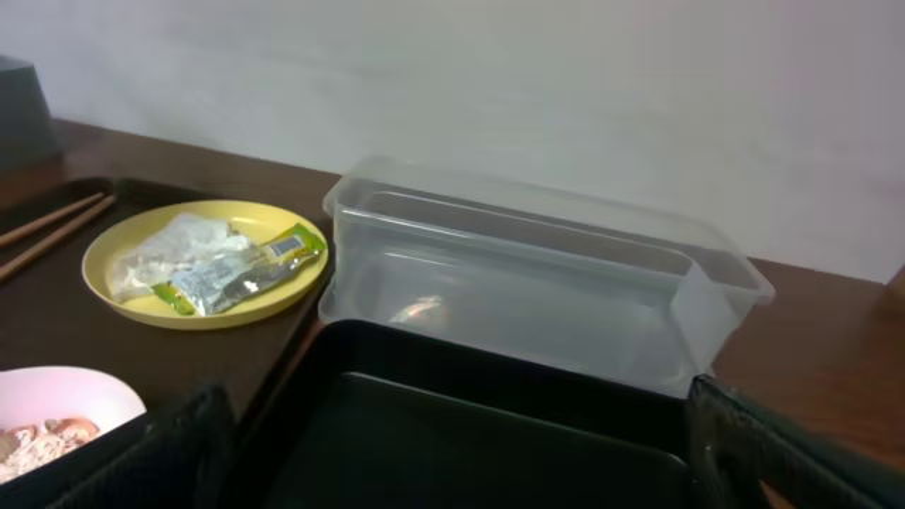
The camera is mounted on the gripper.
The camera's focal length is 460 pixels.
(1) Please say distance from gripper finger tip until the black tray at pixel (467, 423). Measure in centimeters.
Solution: 22.0
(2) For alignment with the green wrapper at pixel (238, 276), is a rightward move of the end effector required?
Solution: nope
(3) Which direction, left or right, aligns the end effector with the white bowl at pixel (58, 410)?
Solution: left
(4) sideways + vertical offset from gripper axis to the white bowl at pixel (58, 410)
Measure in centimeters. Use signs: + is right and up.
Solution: [-19.9, -9.8]
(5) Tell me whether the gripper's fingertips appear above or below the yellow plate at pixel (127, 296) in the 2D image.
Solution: below
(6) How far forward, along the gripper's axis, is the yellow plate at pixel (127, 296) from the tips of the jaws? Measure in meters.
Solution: 0.217
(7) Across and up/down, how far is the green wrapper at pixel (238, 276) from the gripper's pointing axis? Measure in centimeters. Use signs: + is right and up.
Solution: [-16.3, -9.2]
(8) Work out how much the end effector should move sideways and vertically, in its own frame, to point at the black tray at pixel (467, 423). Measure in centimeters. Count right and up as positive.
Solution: [1.2, -15.6]
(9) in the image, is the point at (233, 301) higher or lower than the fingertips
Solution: higher
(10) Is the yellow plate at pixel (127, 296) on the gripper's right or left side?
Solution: left
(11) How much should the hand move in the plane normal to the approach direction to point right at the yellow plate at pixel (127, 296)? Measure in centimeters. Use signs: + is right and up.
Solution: [-23.7, -9.6]
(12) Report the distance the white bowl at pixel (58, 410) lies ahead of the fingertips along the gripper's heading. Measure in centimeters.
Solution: 10.4
